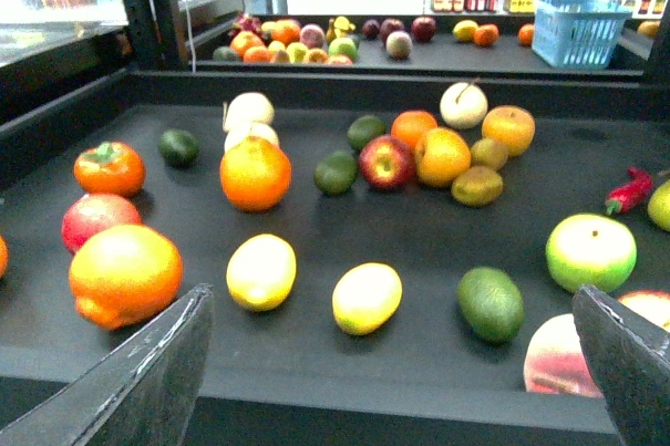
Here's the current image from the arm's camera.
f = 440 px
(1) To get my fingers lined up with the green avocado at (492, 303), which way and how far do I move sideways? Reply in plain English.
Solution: 11.8 cm right to line up with the green avocado at (492, 303).
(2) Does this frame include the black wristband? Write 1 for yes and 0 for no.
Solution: 0
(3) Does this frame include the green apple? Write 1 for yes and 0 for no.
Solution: 1
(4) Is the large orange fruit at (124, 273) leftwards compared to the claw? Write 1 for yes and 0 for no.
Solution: 1
